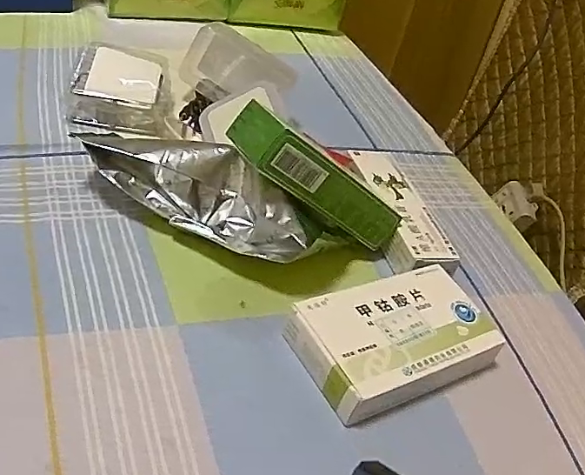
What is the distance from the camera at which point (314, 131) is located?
0.57 metres

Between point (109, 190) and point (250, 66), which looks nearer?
point (109, 190)

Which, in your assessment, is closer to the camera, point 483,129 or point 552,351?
point 552,351

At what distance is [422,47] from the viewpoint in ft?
3.70

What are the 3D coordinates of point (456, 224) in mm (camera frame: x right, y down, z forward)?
(137, -13, 525)

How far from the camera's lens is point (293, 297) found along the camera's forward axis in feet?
1.34

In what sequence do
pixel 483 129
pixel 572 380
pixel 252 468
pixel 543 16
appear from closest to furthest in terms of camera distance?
1. pixel 252 468
2. pixel 572 380
3. pixel 543 16
4. pixel 483 129

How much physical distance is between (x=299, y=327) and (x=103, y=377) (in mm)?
111

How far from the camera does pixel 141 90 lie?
0.49 m

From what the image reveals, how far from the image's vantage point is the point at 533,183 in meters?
0.99

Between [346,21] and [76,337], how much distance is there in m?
0.83

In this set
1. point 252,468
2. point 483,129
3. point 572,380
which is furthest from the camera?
point 483,129

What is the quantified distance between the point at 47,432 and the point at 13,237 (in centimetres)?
14.7

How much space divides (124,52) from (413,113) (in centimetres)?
30.0

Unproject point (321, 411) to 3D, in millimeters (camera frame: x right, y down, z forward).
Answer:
(18, 94, 345)

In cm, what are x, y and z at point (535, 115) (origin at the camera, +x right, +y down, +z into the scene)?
(40.5, -20.3, 100.4)

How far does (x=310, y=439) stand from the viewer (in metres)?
0.33

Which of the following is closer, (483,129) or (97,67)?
(97,67)

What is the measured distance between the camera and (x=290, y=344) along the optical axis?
14.68 inches

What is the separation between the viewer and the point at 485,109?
1097 mm

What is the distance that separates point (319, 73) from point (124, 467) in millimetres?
483

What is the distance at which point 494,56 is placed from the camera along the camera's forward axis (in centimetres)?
107.3

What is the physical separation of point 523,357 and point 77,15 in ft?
1.79
